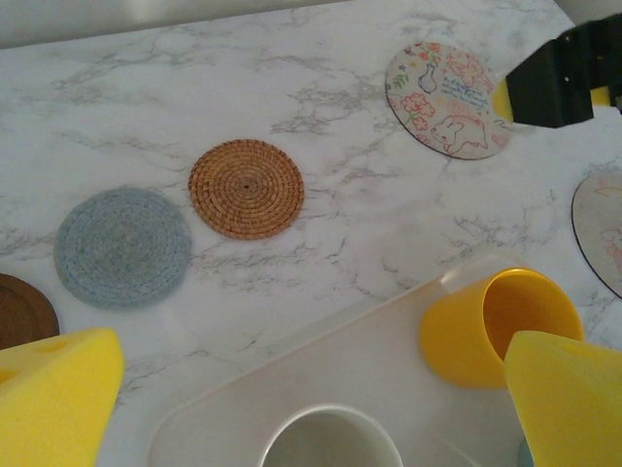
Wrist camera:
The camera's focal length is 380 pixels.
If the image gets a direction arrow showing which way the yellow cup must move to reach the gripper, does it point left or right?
left

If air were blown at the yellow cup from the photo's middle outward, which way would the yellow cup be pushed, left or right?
right

